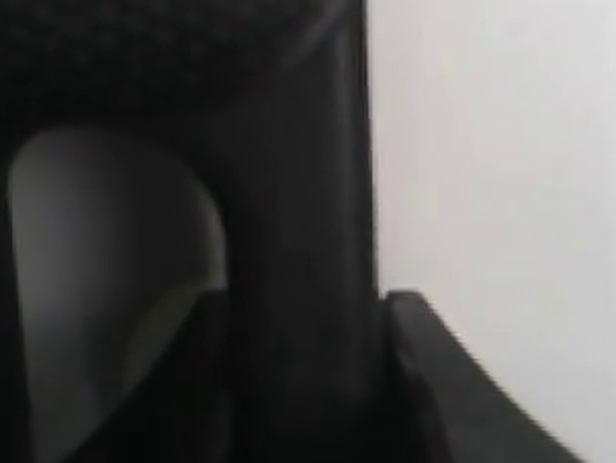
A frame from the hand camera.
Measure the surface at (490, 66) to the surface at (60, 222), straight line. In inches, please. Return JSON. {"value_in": 2.2}
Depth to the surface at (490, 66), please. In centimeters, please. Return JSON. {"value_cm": 12.3}
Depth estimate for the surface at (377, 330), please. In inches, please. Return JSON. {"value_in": 3.7}
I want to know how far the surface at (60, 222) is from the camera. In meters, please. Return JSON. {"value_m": 0.123}
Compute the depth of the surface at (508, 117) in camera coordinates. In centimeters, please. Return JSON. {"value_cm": 12.5}
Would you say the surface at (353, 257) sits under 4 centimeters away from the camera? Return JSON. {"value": false}
